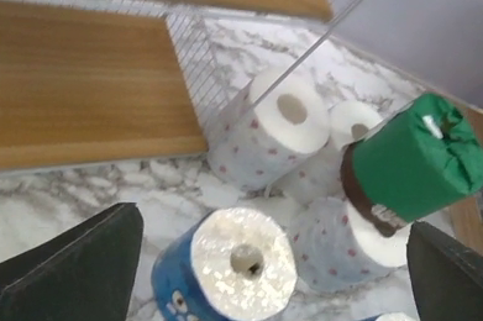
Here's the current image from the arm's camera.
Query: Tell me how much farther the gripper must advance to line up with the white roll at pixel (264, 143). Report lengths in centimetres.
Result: 27.8 cm
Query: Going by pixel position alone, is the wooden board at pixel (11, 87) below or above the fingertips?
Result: above
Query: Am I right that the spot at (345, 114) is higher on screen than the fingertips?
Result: yes
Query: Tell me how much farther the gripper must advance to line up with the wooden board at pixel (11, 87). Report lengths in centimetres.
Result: 28.6 cm
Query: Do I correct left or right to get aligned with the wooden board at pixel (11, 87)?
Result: left
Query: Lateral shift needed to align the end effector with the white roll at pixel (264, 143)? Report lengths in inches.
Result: left 0.8 in
